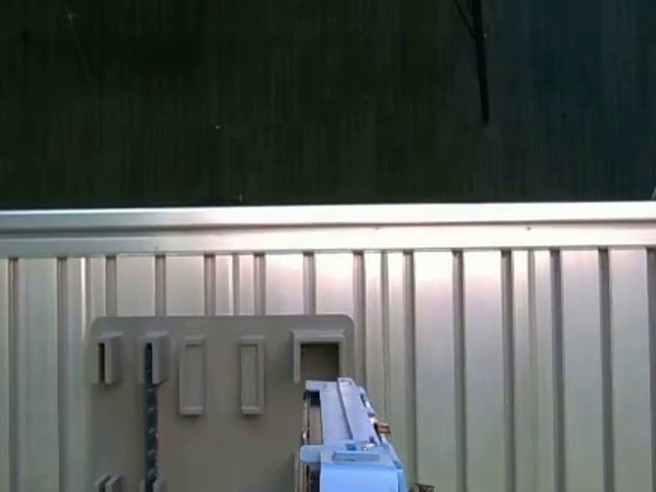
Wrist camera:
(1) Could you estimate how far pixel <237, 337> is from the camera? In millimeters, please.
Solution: 460 mm
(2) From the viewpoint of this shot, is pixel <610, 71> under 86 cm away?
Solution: Nope
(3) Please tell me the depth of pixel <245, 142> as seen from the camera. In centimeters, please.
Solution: 130.5 cm
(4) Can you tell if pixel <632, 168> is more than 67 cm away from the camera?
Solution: Yep
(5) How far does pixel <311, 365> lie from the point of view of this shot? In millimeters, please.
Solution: 461 mm
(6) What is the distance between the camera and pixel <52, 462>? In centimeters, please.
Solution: 45.8 cm
